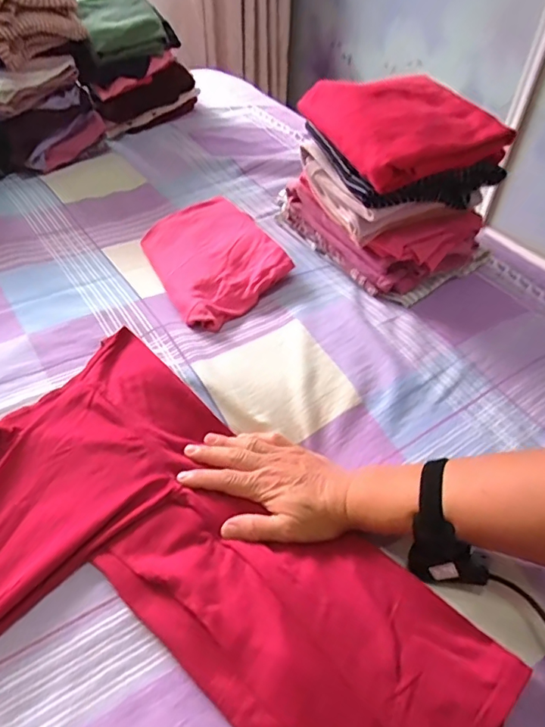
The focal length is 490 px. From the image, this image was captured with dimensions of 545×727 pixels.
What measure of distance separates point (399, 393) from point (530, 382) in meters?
0.161

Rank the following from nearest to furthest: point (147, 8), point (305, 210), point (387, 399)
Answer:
point (387, 399) < point (305, 210) < point (147, 8)

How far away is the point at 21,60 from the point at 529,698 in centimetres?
103.4

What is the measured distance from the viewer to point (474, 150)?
1.896 feet

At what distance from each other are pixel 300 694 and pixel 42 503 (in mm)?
286

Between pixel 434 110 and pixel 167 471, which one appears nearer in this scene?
pixel 167 471

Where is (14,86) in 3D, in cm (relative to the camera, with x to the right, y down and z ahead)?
(-41.2, -44.0, 78.7)

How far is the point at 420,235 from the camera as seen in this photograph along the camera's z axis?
64.6 cm

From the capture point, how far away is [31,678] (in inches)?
15.69

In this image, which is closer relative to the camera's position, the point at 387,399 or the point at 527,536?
the point at 527,536

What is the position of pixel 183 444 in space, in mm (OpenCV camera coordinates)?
(-99, 90, 552)

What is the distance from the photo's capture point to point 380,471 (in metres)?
0.499

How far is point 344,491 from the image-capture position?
49.1 centimetres

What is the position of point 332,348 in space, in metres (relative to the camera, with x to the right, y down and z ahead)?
(0.076, -0.019, 0.625)

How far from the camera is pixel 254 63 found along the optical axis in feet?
5.053

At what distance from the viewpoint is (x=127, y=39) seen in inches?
33.02

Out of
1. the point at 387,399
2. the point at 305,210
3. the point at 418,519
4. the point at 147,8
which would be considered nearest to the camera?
the point at 418,519

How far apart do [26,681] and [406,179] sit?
0.606 metres

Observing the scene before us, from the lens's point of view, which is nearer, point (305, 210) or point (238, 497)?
point (238, 497)

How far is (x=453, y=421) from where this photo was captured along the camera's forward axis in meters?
0.563

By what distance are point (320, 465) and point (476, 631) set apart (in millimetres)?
203

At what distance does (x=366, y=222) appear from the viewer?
1.986ft

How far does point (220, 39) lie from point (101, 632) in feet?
5.248
